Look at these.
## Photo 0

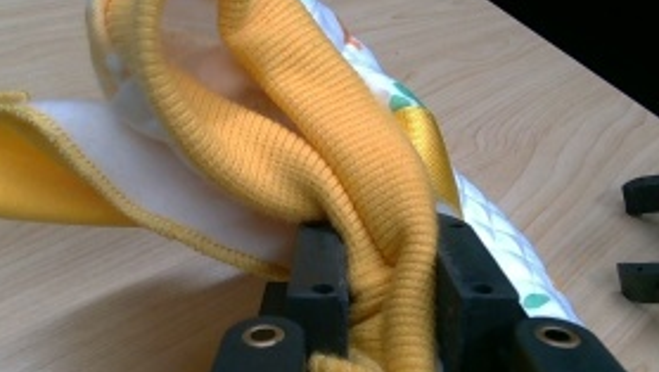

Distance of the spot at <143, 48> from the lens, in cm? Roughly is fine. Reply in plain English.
Estimated at 9 cm.
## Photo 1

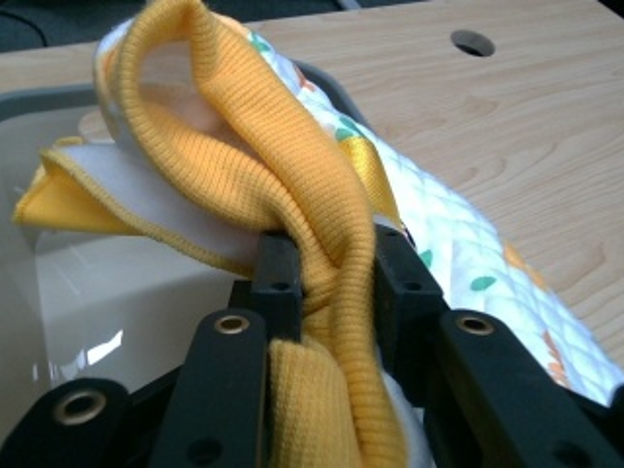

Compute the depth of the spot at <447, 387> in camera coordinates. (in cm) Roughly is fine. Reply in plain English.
The depth is 7 cm.
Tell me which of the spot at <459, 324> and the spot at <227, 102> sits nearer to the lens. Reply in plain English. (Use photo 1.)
the spot at <459, 324>
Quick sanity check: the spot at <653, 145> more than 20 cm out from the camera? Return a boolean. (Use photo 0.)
true
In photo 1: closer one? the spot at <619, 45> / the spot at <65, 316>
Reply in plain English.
Should be the spot at <65, 316>.
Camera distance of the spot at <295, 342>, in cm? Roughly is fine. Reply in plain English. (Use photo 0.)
Maybe 7 cm.
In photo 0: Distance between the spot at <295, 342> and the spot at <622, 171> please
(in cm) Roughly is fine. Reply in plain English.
35 cm or so.
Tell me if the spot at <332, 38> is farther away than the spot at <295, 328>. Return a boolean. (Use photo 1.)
true
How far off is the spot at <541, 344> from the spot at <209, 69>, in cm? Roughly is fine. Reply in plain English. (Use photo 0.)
Estimated: 8 cm.
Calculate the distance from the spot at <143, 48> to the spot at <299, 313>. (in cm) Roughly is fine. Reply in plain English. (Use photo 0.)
Roughly 5 cm in a straight line.
